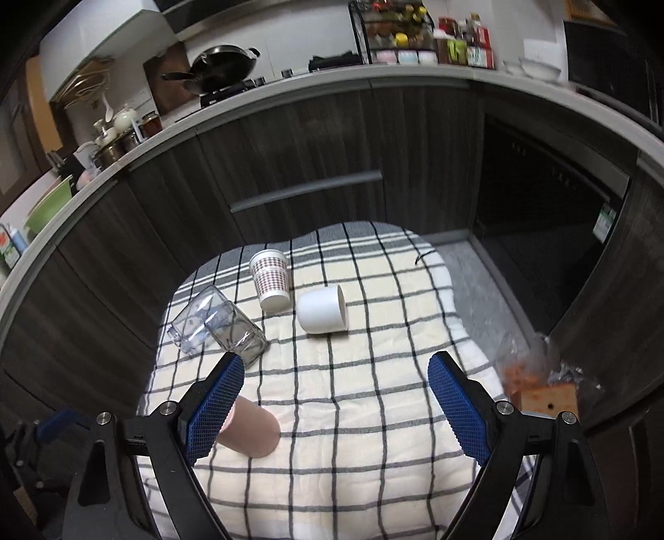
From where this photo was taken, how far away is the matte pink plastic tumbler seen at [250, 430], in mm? About 239 millimetres from the camera.
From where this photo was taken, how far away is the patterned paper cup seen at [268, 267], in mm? About 429 millimetres from the camera.
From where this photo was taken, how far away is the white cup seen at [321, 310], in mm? About 353 millimetres from the camera.
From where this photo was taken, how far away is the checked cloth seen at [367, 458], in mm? About 257 millimetres from the camera.
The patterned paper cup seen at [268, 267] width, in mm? Around 59 millimetres, I'd say.
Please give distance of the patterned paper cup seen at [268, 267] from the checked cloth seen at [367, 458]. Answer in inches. My estimate is 13.1 inches.
